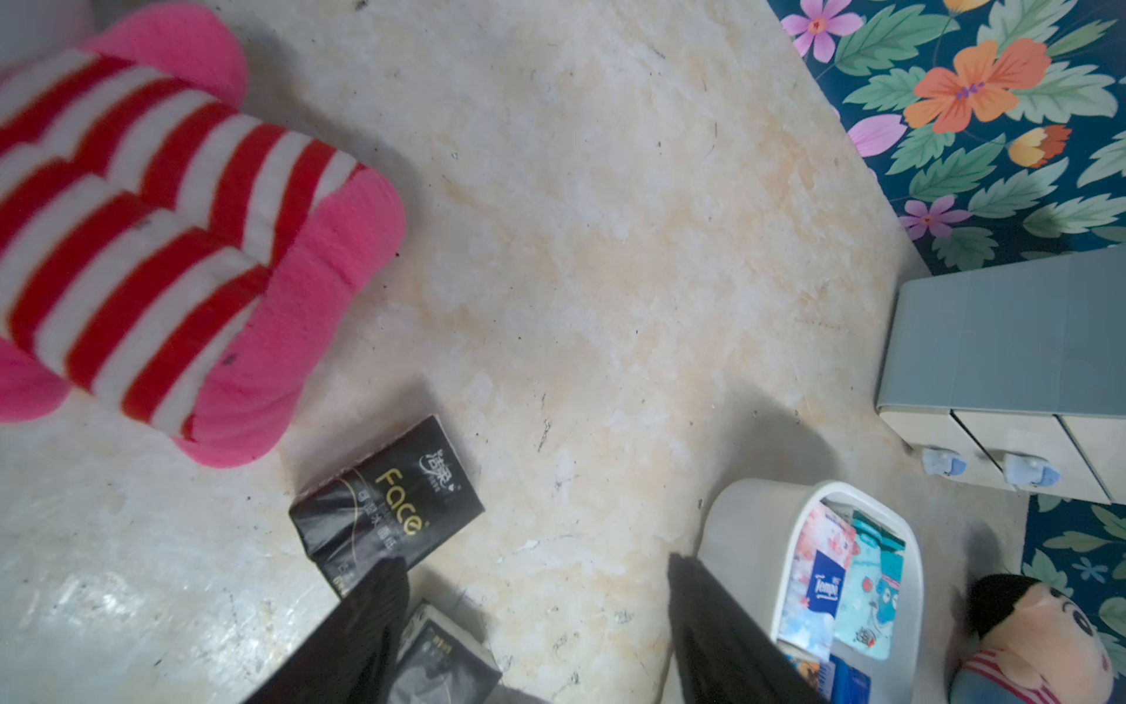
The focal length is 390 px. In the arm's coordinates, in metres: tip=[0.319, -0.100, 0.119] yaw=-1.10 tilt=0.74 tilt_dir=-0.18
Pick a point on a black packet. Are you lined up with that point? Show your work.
Black packet: pixel (393, 507)
Going straight down, the gripper lands at: (452, 497)
Offset right in the image ≈ -0.024 m
Offset up in the image ≈ -0.001 m
Image right, in the arm's axes = (cos(yaw), sin(yaw)) = (cos(-1.10), sin(-1.10)) = (0.454, -0.891)
Image up, in the arm's axes = (-sin(yaw), cos(yaw)) = (0.891, 0.454)
Move = offset right × image right + offset up × image up = -0.024 × (0.454, -0.891) + (-0.001) × (0.891, 0.454) = (-0.012, 0.021) m
New position = tip + move = (0.319, -0.100) + (-0.012, 0.021) = (0.307, -0.079) m
Distance to move = √((-0.012)² + 0.021²) = 0.024 m
Lined up (within 0.02 m)? 0.024 ≥ 0.02, so no
